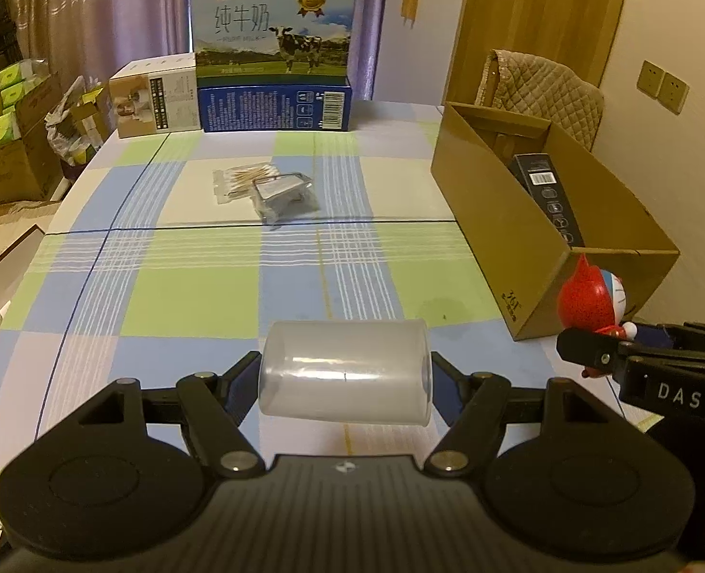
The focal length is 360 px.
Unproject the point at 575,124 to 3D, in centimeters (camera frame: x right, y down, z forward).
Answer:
(63.6, -44.8, 79.6)

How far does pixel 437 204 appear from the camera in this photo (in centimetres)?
51.0

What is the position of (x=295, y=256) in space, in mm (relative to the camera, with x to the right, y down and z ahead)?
(-66, -35, 410)

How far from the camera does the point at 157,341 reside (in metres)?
0.311

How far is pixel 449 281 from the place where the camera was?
408 mm

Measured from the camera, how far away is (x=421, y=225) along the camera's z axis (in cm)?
47.3

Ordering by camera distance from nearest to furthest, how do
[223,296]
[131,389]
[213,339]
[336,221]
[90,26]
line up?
[131,389], [213,339], [223,296], [336,221], [90,26]

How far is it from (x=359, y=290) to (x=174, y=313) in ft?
0.647

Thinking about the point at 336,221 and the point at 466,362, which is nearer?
the point at 466,362

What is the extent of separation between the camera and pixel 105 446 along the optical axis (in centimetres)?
5.5

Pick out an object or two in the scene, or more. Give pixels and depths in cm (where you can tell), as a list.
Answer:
- clear plastic cup (346, 369)
- blue box (275, 108): 58.3 cm
- cat figurine (590, 303): 16.7 cm
- milk carton (275, 29): 47.5 cm
- checked desk (201, 273): 37.7 cm

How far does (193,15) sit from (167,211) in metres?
0.345

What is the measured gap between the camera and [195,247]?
1.321 ft

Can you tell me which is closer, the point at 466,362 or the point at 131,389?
the point at 131,389

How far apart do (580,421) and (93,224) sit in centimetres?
55.5

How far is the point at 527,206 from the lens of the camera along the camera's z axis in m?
0.311

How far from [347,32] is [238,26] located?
0.184m

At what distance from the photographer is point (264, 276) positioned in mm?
384
